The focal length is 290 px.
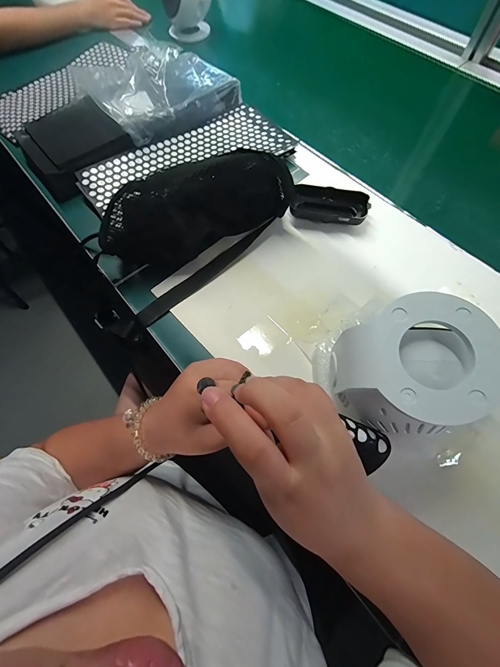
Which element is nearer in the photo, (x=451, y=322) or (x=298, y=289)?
(x=451, y=322)

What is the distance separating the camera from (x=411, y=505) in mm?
292

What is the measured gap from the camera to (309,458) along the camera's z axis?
0.486ft

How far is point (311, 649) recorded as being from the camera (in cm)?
21.4

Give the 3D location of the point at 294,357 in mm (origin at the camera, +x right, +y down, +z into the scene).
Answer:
(53, 29, 346)

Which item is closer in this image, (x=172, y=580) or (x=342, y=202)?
(x=172, y=580)

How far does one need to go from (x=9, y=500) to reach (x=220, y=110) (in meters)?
0.600

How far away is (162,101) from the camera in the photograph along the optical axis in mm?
466

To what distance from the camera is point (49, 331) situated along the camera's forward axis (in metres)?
1.308

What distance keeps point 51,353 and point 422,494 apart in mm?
1483

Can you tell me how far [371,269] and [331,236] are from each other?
76mm

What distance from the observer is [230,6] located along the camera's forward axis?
5.890 ft

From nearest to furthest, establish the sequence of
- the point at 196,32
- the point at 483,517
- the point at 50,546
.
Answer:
the point at 50,546
the point at 483,517
the point at 196,32

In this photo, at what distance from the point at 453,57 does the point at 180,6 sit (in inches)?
22.74

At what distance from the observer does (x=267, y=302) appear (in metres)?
0.377

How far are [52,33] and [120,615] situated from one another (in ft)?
3.533

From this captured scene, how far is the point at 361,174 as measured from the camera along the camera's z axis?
1.563ft

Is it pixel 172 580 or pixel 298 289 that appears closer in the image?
pixel 172 580

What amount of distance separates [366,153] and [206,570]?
610 mm

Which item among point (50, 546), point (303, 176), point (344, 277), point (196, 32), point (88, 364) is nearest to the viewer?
point (50, 546)

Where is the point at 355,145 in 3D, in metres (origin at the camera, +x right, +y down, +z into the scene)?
(0.182, -0.327, 0.509)

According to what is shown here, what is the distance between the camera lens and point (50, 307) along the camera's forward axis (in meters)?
1.300

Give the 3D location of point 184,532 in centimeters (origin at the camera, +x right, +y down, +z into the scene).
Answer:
(-5.5, 16.8, 24.8)
